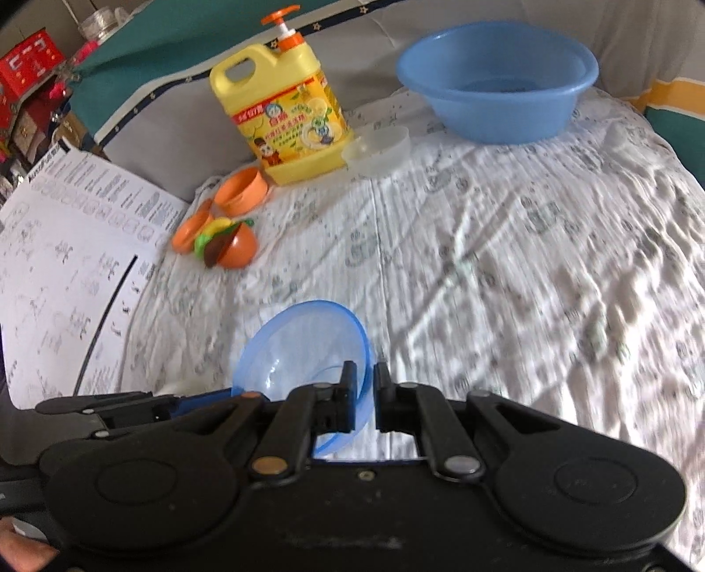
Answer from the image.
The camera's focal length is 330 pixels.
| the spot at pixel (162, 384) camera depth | 35.0 centimeters |
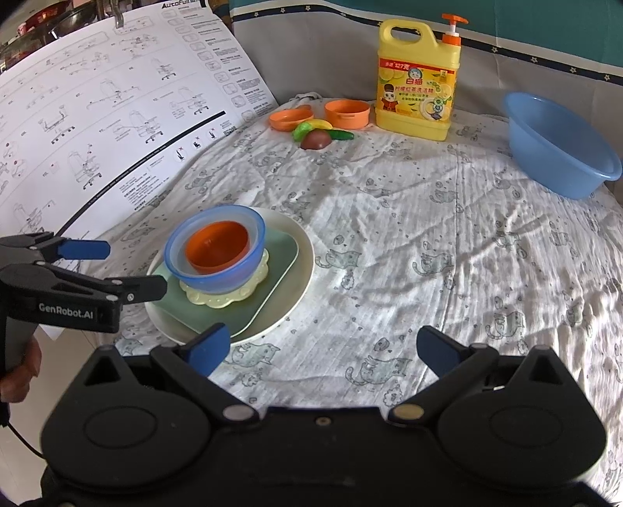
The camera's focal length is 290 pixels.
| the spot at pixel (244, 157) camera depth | 47.9 centimeters |
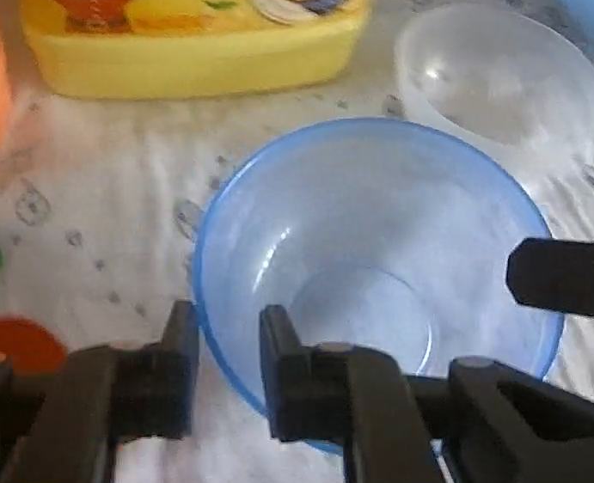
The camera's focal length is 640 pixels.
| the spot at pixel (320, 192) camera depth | 19.0 centimeters |
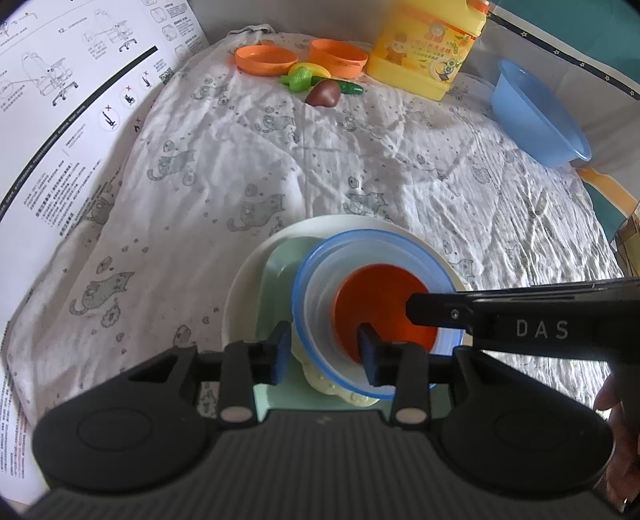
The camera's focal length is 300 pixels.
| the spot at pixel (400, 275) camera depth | 16.8 centimeters |
